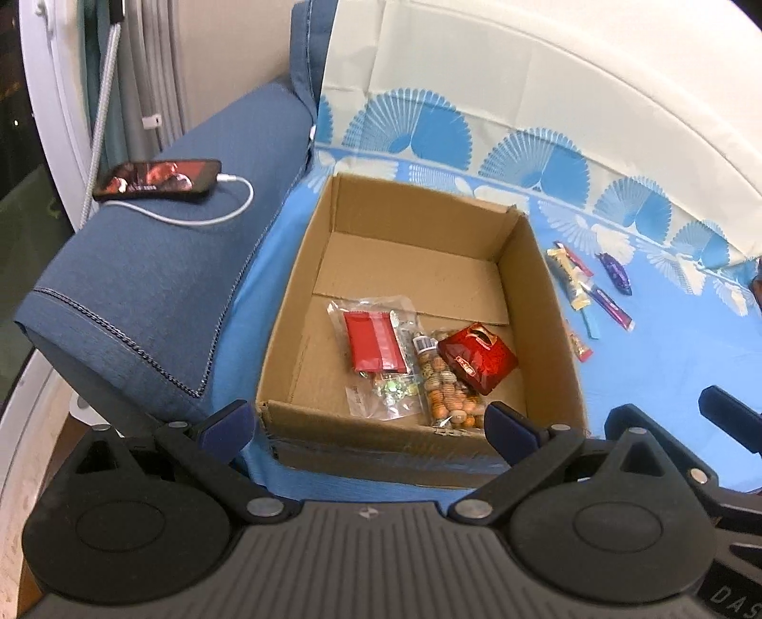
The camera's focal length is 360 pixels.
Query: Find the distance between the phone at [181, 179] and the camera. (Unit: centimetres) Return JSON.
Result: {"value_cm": 34.5}
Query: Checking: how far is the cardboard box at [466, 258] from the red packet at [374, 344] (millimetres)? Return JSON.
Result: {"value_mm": 246}
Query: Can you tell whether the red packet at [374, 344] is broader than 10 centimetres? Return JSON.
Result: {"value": false}
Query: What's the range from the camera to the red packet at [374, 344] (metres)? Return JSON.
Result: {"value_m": 0.376}
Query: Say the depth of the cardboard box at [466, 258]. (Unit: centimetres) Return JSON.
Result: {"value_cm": 53.4}
